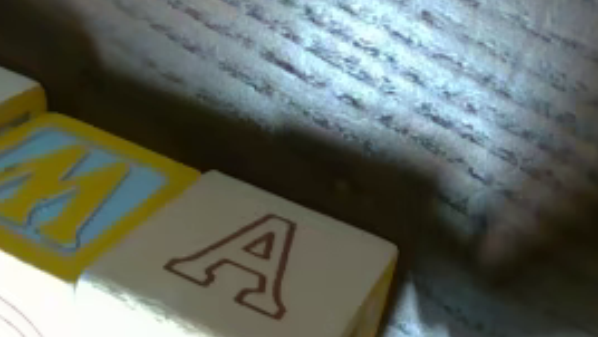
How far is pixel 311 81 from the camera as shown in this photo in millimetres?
94

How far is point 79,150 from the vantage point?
0.11 m

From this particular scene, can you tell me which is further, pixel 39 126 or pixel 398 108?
pixel 39 126

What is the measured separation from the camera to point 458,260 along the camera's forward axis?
95mm

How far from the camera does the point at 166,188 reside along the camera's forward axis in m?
0.10

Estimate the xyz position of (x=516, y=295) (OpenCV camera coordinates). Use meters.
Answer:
(0.029, 0.017, 0.093)

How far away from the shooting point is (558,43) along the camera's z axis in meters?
0.08

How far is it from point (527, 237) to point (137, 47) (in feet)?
0.19

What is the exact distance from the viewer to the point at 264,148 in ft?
0.33

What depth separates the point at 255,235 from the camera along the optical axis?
9.6 centimetres

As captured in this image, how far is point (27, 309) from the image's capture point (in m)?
0.09

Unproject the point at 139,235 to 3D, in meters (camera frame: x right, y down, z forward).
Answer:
(-0.020, 0.009, 0.093)

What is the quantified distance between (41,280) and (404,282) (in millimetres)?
47

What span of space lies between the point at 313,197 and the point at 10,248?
39 mm

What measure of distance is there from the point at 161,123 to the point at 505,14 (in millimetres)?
53

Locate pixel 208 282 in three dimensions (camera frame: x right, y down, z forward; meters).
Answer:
(-0.011, 0.014, 0.087)

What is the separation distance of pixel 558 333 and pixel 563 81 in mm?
35

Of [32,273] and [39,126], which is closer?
[32,273]

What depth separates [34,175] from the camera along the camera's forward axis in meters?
0.10

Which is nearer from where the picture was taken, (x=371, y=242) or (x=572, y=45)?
(x=572, y=45)
